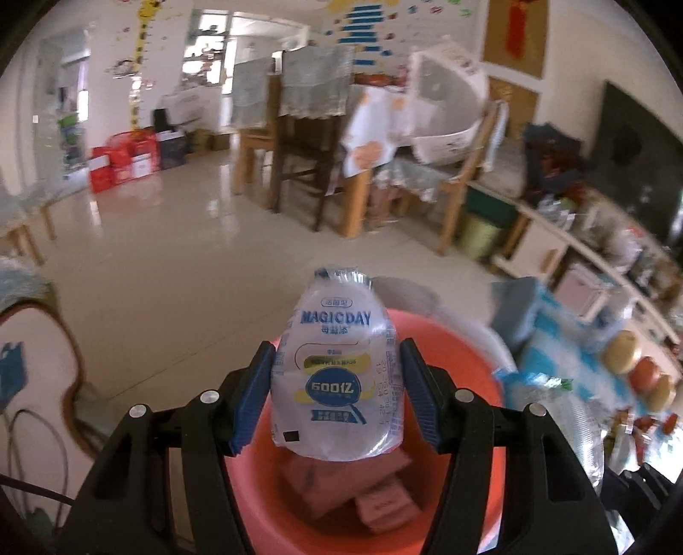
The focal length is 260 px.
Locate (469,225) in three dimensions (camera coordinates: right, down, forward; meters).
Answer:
(0.766, -0.308, 1.358)

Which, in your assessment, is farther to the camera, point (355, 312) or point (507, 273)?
point (507, 273)

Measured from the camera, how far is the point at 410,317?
0.222 meters

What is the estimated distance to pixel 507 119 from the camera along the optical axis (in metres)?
1.095

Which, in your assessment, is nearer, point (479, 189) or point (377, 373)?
point (377, 373)

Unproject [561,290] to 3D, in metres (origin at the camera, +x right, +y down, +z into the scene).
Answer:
(1.152, 0.058, 0.982)

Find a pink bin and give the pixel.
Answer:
(255,503)

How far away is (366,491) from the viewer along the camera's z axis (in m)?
0.212

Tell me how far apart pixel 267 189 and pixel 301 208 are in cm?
24.7

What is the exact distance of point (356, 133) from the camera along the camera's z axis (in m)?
0.960

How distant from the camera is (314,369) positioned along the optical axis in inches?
3.99

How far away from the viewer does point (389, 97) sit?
0.904 meters

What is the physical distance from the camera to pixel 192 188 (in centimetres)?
172.3

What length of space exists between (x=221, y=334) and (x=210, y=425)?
2.680ft

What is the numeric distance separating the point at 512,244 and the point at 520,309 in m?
1.096

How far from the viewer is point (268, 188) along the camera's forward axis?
144.5cm

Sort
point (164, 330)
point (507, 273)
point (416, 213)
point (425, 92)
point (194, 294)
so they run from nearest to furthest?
point (164, 330) → point (194, 294) → point (425, 92) → point (507, 273) → point (416, 213)

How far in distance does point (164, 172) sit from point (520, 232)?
291.4 centimetres
